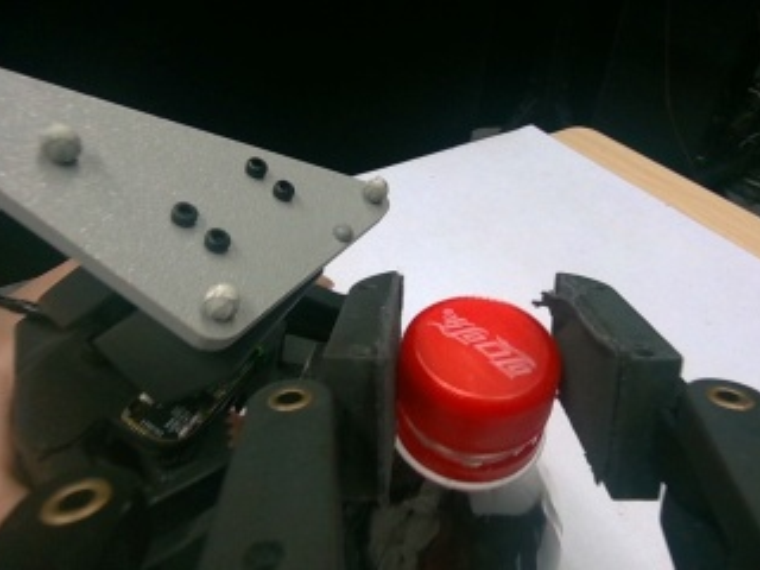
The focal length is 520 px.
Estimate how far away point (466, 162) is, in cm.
56.3
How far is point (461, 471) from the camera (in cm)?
8.8
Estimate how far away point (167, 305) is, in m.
0.070
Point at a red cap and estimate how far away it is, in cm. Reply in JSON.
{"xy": [476, 369], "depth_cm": 8.8}
